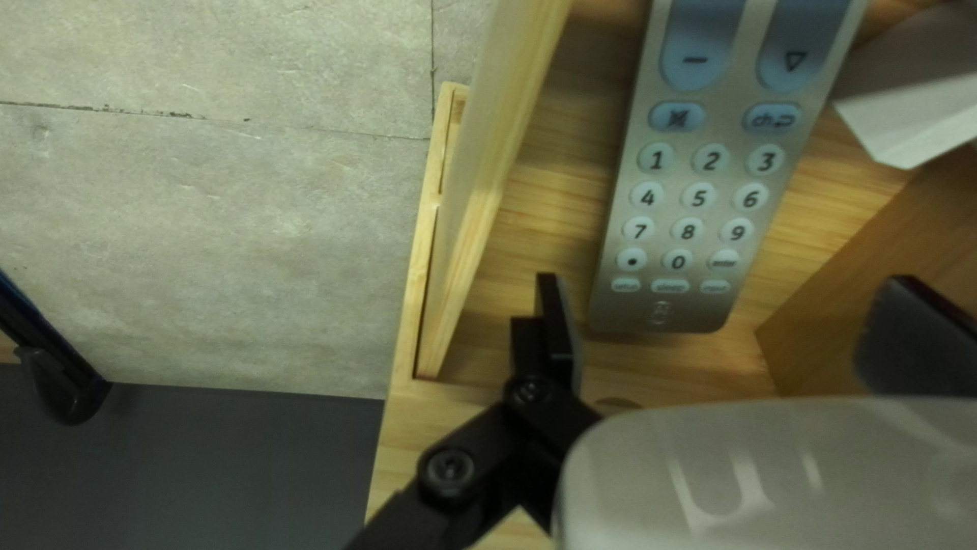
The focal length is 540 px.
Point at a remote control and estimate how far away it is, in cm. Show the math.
Pixel: (707, 142)
Endpoints: (624, 143), (788, 177)
Size in pixels = sqrt((788 - 624)^2 + (177 - 143)^2) = 167 px
Actual size ≈ 4.7 cm
Depth = focal length * actual size / size in pixels = 540 * 4.7 / 167 = 15.2 cm
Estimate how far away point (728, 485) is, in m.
0.069
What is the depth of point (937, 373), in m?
0.126
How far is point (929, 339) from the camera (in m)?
0.128
